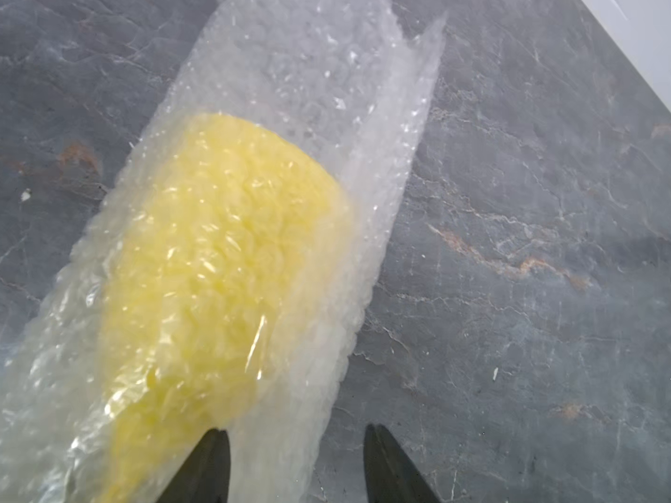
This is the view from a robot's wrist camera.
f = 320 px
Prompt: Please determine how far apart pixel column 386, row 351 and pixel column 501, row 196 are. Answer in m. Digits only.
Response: 0.161

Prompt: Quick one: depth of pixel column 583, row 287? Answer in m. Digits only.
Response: 0.311

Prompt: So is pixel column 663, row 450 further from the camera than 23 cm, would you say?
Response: yes

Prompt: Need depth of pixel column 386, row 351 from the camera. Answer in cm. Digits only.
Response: 20.9

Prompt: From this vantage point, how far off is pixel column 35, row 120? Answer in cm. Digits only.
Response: 14.0

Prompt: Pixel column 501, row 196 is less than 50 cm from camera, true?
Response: yes

